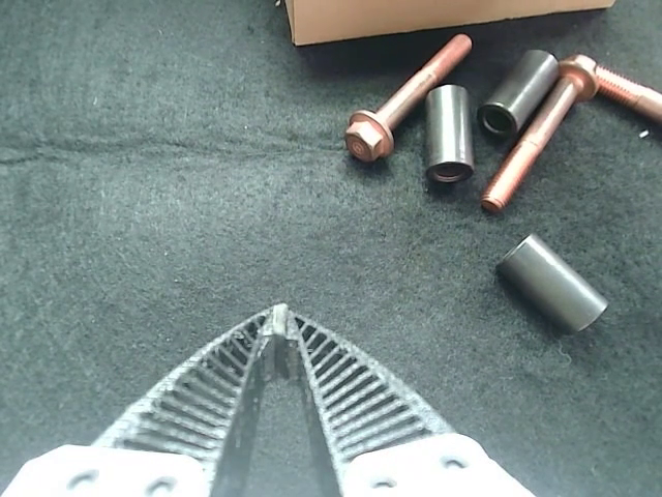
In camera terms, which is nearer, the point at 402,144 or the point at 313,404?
the point at 313,404

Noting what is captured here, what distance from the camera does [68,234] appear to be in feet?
0.525

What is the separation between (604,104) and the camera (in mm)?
191

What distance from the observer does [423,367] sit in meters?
0.154

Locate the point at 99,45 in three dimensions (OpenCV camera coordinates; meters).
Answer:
(-0.088, -0.078, 0.188)

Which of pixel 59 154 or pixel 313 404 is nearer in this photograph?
pixel 313 404

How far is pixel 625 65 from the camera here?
19.8 cm

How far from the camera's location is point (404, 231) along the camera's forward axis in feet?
0.552

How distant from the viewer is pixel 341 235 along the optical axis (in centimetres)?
16.5

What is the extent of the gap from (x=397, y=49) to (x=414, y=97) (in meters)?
0.031

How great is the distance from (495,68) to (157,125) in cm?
13.7

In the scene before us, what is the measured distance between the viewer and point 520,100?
0.174m

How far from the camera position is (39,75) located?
0.184 meters

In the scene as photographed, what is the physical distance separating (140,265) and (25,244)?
4.0 cm

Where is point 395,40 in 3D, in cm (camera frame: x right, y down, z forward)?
(3.1, -8.3, 19.7)

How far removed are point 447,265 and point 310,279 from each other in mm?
49

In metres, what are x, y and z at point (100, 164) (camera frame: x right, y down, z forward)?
(-0.079, -0.027, 0.169)

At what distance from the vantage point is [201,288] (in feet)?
0.509

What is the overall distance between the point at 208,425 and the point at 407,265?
0.096 meters

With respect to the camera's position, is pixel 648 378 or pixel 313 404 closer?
pixel 313 404

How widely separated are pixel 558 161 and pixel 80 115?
182 millimetres
